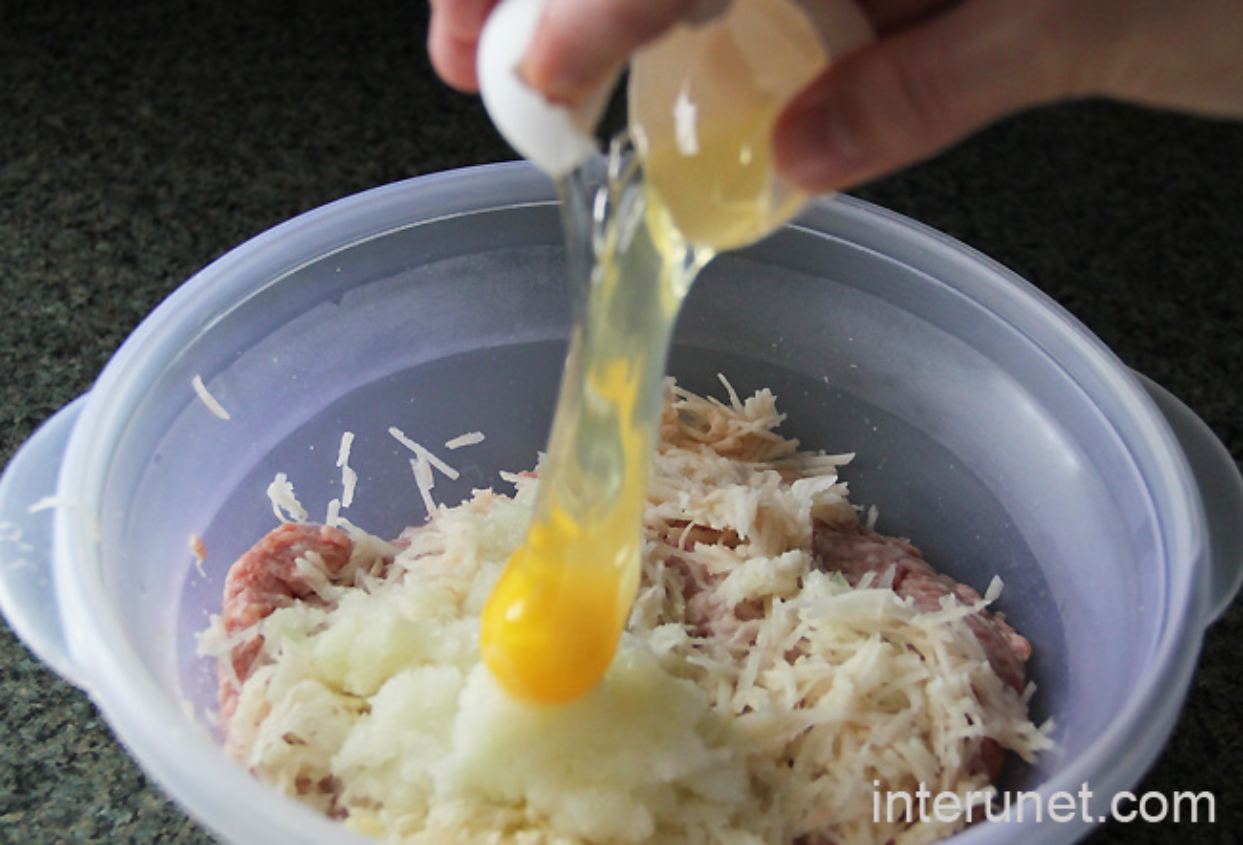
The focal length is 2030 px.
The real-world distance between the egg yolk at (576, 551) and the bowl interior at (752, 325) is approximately four inches.
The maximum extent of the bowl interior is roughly nine inches.
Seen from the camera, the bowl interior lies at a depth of nineteen inches.
